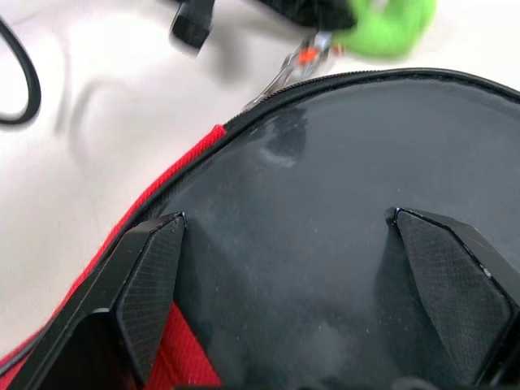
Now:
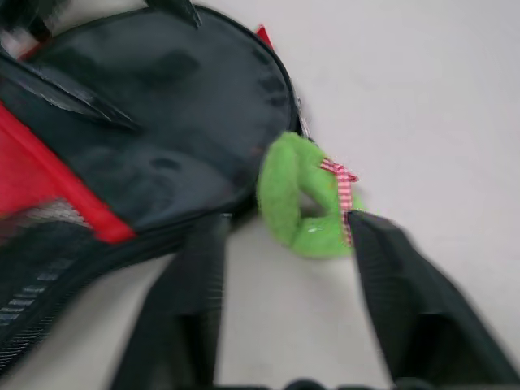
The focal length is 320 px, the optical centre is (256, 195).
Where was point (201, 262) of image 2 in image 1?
on the gripper
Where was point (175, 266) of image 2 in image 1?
on the gripper
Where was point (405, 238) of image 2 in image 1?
on the gripper
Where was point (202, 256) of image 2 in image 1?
on the gripper
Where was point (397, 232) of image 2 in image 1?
on the gripper
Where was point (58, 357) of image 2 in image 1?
out of view
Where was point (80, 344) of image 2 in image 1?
out of view
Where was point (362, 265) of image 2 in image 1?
on the gripper
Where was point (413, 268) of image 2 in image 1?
on the gripper
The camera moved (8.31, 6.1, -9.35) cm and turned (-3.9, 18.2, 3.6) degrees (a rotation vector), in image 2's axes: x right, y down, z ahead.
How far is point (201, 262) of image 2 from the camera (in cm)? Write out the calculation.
In image 1: it moves with the camera, so can't triangulate
Estimated depth ≈ 7.3 cm
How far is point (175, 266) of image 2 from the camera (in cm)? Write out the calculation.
In image 1: it moves with the camera, so can't triangulate
Estimated depth ≈ 7.3 cm
